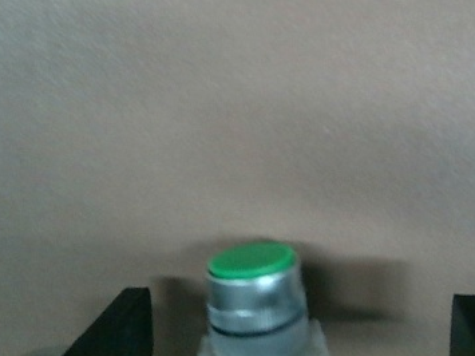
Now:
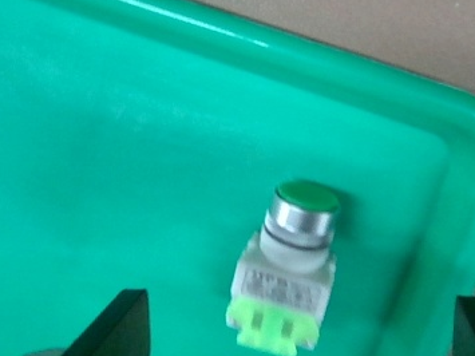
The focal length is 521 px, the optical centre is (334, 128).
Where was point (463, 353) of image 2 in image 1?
on the gripper
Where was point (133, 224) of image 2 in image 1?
out of view
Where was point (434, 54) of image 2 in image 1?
out of view
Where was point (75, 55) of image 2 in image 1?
out of view
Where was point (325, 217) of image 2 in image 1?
moved
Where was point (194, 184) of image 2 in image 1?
out of view
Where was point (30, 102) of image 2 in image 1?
out of view
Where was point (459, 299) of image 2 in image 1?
on the gripper
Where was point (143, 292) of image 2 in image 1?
on the gripper
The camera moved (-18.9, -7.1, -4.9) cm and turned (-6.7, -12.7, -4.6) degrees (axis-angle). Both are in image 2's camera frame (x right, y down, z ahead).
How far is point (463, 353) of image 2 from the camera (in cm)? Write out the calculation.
In image 1: it moves with the camera, so can't triangulate
Depth by eye ≈ 13.8 cm
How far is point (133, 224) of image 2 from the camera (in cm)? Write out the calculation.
In image 1: out of view, so can't triangulate
Depth by eye ≈ 22.9 cm
